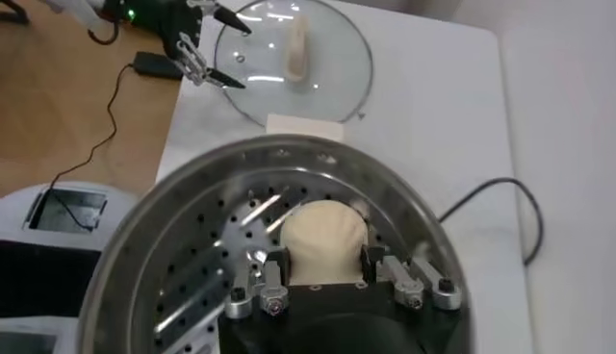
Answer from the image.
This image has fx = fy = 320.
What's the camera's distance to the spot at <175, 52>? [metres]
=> 0.392 metres
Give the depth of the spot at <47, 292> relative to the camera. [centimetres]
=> 76.2 centimetres
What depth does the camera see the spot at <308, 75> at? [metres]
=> 0.553 metres
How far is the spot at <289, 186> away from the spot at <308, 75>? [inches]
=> 11.2 inches
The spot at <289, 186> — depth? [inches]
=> 13.5 inches
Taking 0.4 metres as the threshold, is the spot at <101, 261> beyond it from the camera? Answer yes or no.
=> no
